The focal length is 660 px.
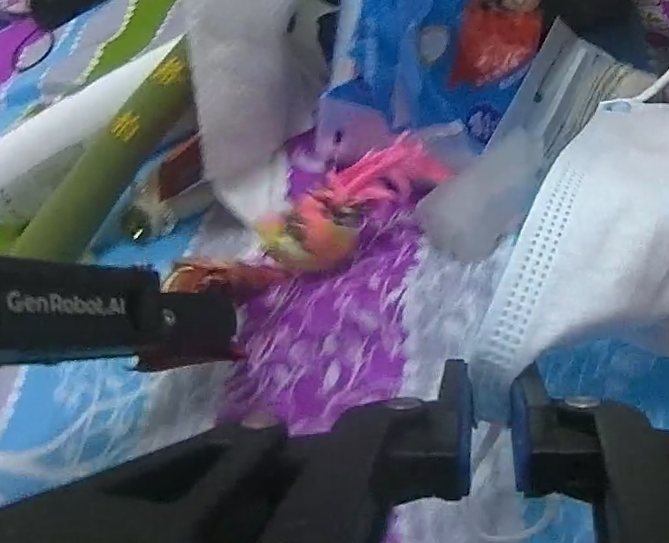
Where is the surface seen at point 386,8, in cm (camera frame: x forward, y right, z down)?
(26.0, 1.9, -11.0)

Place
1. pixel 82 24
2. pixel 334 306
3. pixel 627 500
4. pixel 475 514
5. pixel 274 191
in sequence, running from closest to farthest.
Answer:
pixel 627 500 → pixel 475 514 → pixel 334 306 → pixel 274 191 → pixel 82 24

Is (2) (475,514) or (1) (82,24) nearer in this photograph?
(2) (475,514)

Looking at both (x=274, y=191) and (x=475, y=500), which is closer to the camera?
(x=475, y=500)

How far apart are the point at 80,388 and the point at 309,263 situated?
0.125 metres

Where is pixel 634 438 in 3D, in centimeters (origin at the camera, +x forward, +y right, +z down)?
(8.3, 4.1, 2.4)

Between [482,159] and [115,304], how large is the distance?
189 millimetres

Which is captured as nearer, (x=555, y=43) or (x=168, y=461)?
(x=168, y=461)

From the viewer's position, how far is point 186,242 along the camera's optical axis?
33.3 cm

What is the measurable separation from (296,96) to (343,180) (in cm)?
9.4

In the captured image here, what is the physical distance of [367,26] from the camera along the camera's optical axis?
0.845 feet

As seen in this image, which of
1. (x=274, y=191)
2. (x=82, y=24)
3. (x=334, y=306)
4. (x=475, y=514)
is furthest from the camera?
(x=82, y=24)

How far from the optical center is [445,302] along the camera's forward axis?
9.95 inches

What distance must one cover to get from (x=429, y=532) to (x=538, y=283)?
10.3 cm

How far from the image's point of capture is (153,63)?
36.3 cm

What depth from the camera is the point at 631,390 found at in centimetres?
20.3

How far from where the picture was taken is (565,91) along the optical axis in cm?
29.1

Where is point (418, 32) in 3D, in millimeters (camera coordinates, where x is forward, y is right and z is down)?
(263, 33, -101)

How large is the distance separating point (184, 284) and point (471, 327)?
10.8 centimetres

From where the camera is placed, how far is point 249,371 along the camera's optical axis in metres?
0.267

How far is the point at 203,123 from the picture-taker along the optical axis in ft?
0.990

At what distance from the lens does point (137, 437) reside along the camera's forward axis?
264 millimetres

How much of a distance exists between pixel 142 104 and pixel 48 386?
150 mm
